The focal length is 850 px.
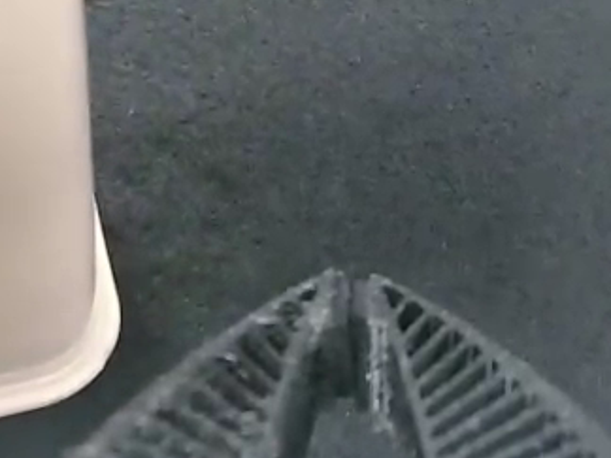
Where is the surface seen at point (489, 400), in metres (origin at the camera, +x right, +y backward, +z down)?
(0.023, -0.106, 0.021)

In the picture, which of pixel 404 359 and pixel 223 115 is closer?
pixel 404 359

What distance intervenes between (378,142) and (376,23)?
43 millimetres

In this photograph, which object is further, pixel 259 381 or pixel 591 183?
pixel 591 183

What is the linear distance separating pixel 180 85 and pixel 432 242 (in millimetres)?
78

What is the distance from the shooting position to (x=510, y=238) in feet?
0.71

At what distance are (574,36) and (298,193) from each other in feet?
0.35

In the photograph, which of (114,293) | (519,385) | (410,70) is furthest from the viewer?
(410,70)

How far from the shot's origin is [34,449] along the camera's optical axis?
0.18 meters

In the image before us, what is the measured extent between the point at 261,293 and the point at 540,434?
0.359 feet

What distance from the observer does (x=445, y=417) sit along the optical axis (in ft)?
0.34

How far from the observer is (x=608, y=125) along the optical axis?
9.49 inches

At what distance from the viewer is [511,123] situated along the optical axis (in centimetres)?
23.6

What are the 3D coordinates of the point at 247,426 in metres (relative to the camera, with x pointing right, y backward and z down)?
(-0.007, -0.106, 0.023)

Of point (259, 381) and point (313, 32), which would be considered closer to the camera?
point (259, 381)

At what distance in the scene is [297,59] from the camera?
0.779 feet

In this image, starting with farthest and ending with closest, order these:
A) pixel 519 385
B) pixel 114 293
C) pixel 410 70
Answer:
pixel 410 70 → pixel 114 293 → pixel 519 385

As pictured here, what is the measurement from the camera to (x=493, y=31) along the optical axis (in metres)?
0.25

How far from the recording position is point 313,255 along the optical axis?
0.21 metres

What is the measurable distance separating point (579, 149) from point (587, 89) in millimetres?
24

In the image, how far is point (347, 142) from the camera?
0.23 m

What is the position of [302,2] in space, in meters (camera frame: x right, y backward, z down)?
(-0.001, -0.248, -0.066)
